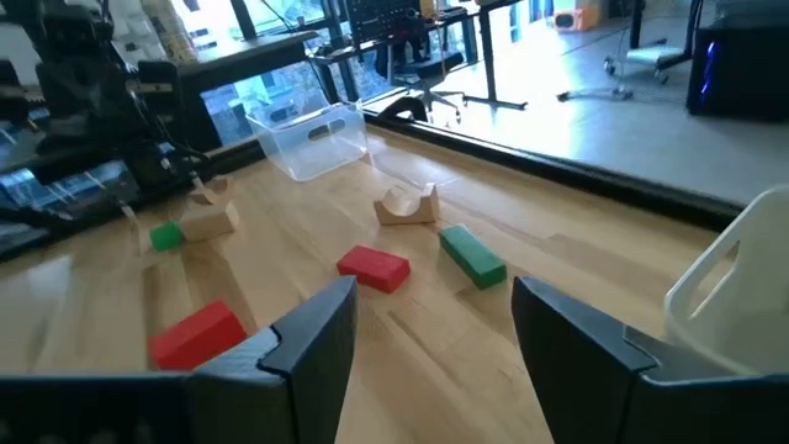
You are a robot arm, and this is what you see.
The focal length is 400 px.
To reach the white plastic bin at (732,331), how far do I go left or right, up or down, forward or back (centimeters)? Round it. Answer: right 18, down 9, forward 10
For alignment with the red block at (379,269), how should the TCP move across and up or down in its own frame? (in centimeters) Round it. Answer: left 3, down 10
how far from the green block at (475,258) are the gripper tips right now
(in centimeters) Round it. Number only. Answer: 22
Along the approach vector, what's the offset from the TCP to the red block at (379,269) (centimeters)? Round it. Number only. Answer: 21
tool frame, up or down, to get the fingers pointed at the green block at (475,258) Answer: down
